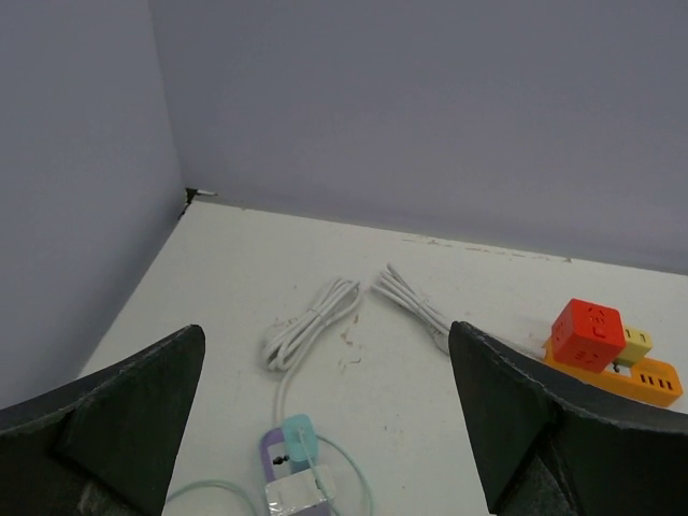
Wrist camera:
Which side edge of the image does the orange rectangular plastic socket block near [588, 339] fail to be nearer to than the purple power strip, left or right?
Options: right | left
left

After a vertical cut through the gripper's center, which piece, right or left, should I keep to hold on to the teal plug?
Options: left | right
left

If the teal plug is tapped gently on its right side as the camera sees it, so it shifts a bit, are the orange rectangular plastic socket block near [588, 339] and the teal plug further apart or closer together afterwards?
Options: closer together | further apart
further apart

Ranking the objects by how close they appear to the image's bottom edge, closest first, does the orange rectangular plastic socket block near [588, 339] rank above the purple power strip?
Options: no | yes
no

